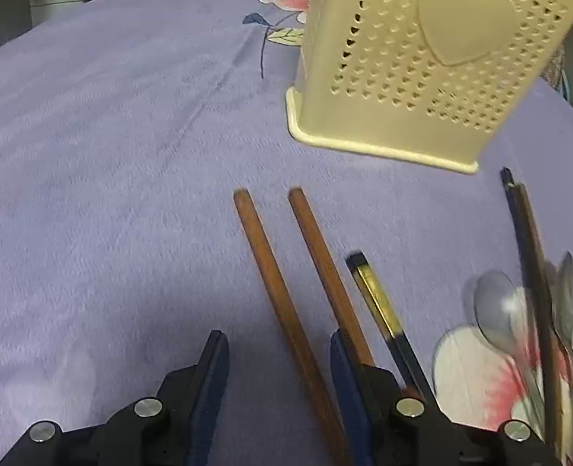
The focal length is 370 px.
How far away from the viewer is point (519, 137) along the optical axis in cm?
28.1

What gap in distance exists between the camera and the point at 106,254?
138 millimetres

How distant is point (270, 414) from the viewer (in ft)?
0.375

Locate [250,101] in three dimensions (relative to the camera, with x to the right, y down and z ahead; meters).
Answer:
(-0.023, -0.084, 0.219)

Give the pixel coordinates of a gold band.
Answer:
(383,306)

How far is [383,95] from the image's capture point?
0.598 feet

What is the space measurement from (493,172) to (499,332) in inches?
5.18

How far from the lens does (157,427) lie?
68 mm

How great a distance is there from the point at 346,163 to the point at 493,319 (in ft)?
0.374

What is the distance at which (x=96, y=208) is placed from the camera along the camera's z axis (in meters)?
0.150

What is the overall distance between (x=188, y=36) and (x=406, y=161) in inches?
7.96

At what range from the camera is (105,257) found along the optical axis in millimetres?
137

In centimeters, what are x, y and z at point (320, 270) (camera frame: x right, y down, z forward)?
(1.4, 1.6, 15.2)

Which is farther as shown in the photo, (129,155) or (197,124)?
(197,124)

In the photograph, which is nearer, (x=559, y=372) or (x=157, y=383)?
(x=157, y=383)

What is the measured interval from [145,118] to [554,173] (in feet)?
1.094

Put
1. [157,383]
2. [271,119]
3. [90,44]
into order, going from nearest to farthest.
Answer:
[157,383] < [271,119] < [90,44]

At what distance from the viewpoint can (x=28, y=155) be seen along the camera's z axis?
161 mm
